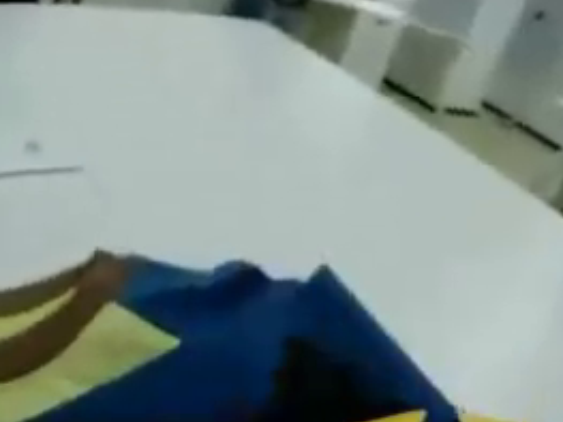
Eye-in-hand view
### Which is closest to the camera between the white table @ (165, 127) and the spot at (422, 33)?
white table @ (165, 127)

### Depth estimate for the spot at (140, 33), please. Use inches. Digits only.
25.0

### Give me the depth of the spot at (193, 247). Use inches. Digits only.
10.0

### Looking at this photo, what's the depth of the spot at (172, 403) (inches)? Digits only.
6.1

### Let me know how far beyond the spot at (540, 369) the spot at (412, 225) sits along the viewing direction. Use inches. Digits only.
4.5

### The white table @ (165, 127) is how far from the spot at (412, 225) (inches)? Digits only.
8.7

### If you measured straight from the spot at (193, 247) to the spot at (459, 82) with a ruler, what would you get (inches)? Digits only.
162.9

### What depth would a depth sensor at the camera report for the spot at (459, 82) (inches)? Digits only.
151.8

